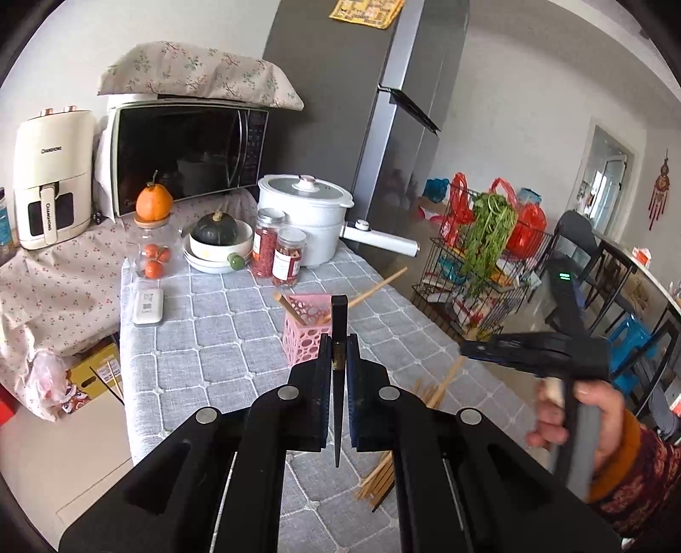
So is the surface at (518,94) further from the camera than 1000 mm, would you say? Write 1 for yes and 0 for no.
1
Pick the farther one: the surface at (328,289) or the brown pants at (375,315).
Brown pants not found.
